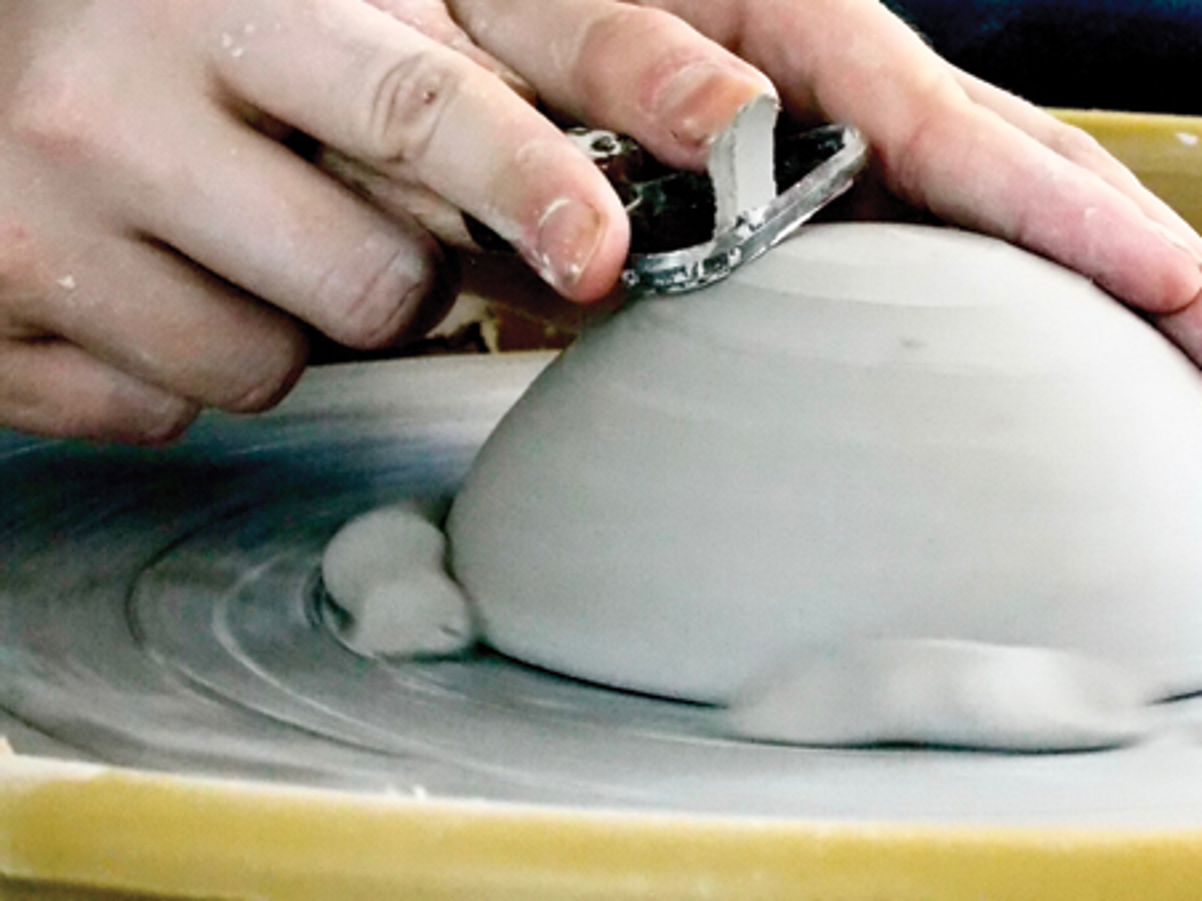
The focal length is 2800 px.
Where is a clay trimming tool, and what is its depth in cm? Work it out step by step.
Position in the image: (723, 195)
Edges: (632, 227), (864, 145)
Size in the image = sqrt((864 - 632)^2 + (227 - 145)^2) = 246 px
True size ≈ 4.3 cm
Depth = focal length * true size / size in the image = 2800 * 4.3 / 246 = 48.9 cm
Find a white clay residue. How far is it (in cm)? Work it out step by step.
Position in the image: (942, 699)
Edges: (734, 699), (1150, 699)
Size in the image = 1150 - 734 = 416 px
True size ≈ 6.5 cm
Depth = focal length * true size / size in the image = 2800 * 6.5 / 416 = 43.8 cm
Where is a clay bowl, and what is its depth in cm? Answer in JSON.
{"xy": [875, 481], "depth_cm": 45.6}
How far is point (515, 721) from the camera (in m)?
0.451
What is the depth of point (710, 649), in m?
0.453
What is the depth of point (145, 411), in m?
0.524
